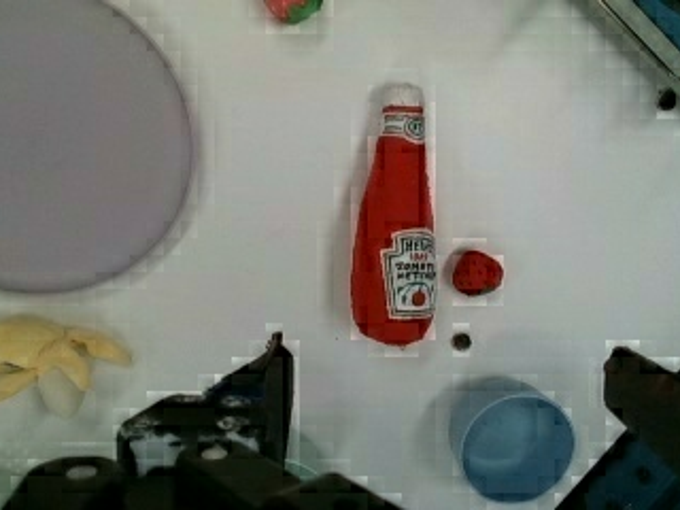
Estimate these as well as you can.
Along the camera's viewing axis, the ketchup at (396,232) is 43 cm out.
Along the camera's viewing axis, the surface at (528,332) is 48 cm out.
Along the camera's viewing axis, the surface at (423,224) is 43 cm out.
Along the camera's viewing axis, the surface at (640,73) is 46 cm out.
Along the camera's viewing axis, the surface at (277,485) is 9 cm out.
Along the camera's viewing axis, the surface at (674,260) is 49 cm out.
